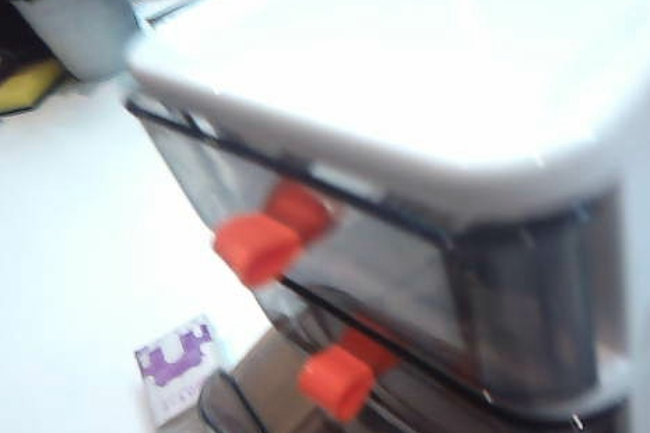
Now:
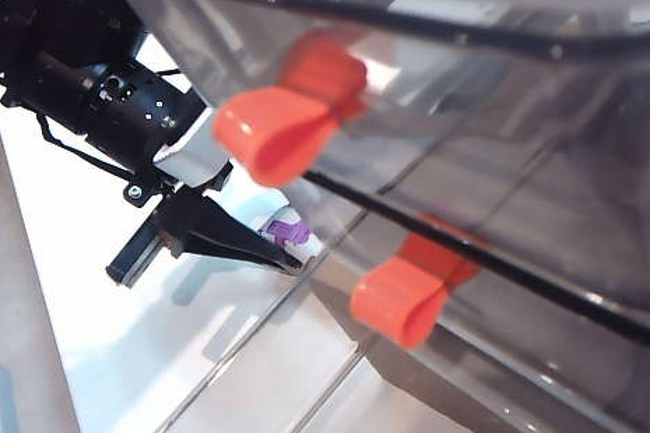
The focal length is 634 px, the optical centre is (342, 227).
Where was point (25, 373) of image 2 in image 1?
out of view
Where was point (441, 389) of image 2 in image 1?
out of view
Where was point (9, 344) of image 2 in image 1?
out of view
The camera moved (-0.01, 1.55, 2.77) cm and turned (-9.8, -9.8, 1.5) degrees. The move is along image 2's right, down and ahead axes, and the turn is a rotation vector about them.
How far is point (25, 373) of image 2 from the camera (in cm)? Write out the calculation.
In image 1: out of view, so can't triangulate
Depth ≈ 176.0 cm
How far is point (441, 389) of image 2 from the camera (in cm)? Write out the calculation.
In image 1: out of view, so can't triangulate
Depth ≈ 27.7 cm
